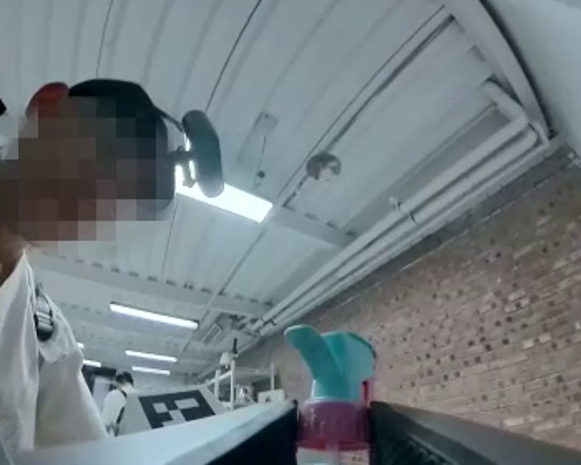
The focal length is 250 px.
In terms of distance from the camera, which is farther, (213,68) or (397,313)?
(397,313)

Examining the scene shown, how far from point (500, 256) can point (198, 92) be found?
227.7 centimetres

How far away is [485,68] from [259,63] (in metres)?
1.454

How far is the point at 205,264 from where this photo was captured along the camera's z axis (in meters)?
3.062

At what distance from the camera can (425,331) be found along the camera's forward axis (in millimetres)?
1613

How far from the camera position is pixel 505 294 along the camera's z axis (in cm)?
119.1

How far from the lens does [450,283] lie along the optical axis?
1.592m

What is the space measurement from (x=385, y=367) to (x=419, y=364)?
1.134 ft

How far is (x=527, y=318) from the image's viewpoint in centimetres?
101.4

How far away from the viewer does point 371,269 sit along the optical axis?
2.408 metres

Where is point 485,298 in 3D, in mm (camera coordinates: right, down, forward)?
(1278, 389, 1304)

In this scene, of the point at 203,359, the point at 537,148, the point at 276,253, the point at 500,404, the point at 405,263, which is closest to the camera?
the point at 500,404

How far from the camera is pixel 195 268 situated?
3.115m

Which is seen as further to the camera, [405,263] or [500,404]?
[405,263]

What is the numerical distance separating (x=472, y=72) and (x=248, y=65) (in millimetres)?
1431

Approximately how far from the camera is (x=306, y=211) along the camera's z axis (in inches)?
93.47

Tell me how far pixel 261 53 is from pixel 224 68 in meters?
0.244

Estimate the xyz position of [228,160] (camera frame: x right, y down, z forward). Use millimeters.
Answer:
(-493, -573, 2007)

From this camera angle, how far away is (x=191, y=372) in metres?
4.810

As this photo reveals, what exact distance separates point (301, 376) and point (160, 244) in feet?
7.613

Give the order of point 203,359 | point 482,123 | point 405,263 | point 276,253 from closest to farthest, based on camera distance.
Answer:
point 482,123 < point 405,263 < point 276,253 < point 203,359

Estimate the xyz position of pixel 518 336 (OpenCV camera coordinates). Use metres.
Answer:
(1.332, 0.559, 1.013)
